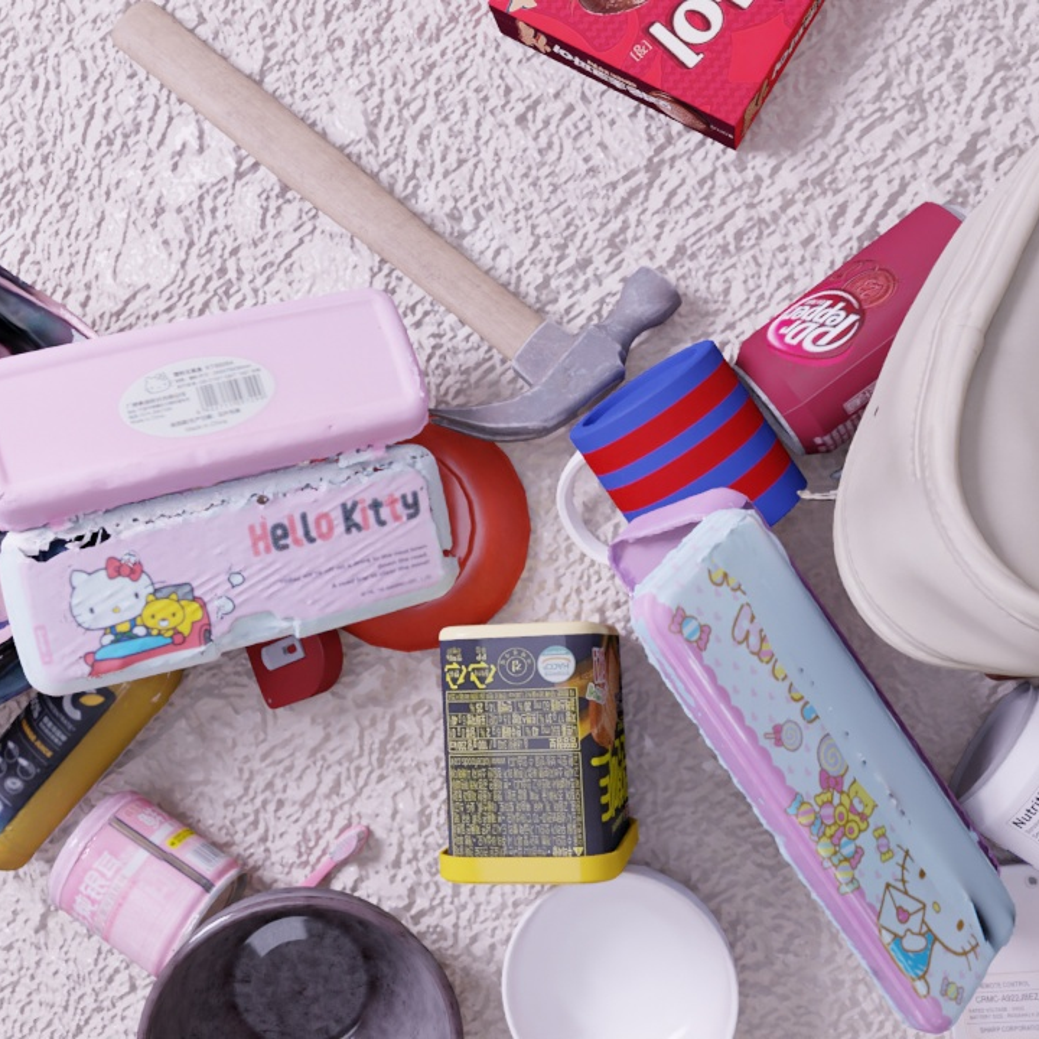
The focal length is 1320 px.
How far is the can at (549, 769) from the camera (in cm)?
57.8
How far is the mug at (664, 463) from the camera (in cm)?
59.7
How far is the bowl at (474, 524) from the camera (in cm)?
64.5
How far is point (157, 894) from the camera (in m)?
0.619
